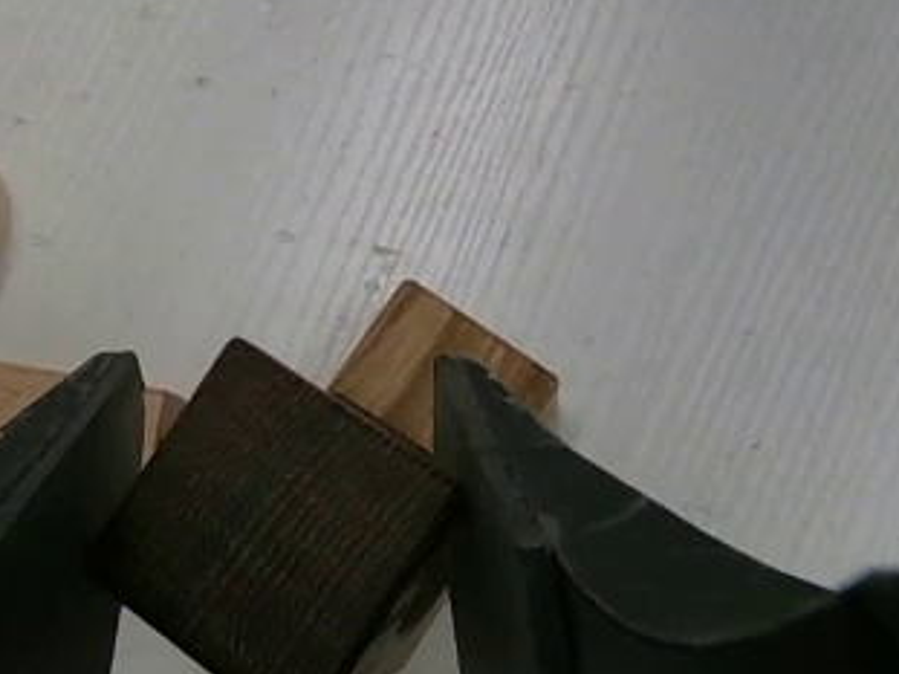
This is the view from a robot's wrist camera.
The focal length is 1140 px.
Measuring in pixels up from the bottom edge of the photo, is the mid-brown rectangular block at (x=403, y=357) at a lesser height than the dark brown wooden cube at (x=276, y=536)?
no
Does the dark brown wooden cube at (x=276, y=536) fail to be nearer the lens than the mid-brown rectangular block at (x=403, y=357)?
no
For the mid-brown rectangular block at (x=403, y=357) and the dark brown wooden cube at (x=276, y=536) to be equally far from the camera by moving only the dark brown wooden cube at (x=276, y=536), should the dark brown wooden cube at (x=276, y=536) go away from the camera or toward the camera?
away from the camera
